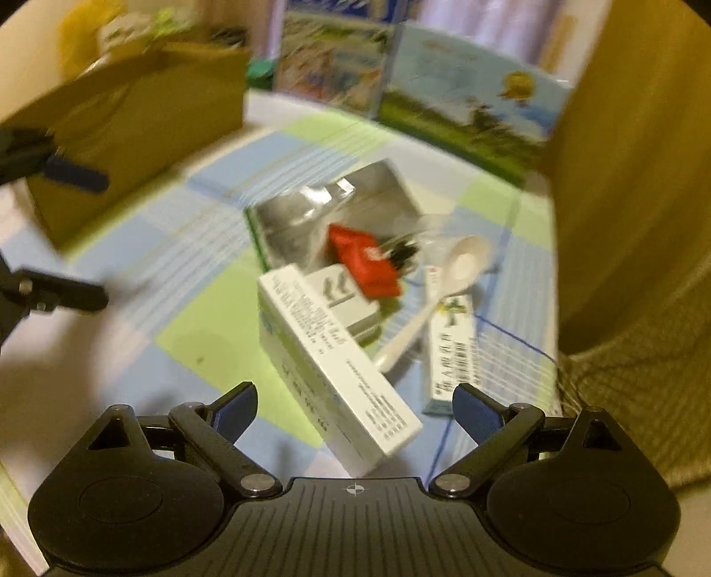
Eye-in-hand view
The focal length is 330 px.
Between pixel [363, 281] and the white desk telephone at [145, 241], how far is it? no white desk telephone visible
